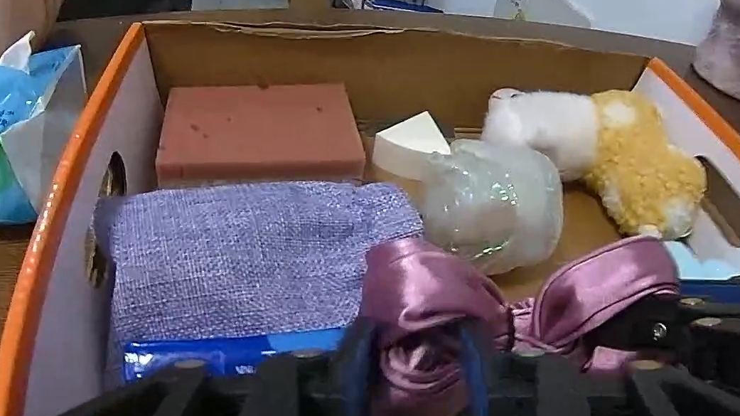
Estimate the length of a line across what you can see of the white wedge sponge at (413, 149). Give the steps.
Actual size ~ 4.1 cm
Endpoints: (378, 169), (442, 133)
Size in pixels = sqrt((442 - 378)**2 + (169 - 133)**2) = 73 px
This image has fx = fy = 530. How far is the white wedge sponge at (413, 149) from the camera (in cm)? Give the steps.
Depth = focal length * actual size / size in pixels = 530 * 4.1 / 73 = 29.8 cm
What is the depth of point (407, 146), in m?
0.283
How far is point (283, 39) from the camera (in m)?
0.273
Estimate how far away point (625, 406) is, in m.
0.085
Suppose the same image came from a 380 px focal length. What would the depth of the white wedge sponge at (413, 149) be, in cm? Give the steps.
Depth = focal length * actual size / size in pixels = 380 * 4.1 / 73 = 21.3 cm
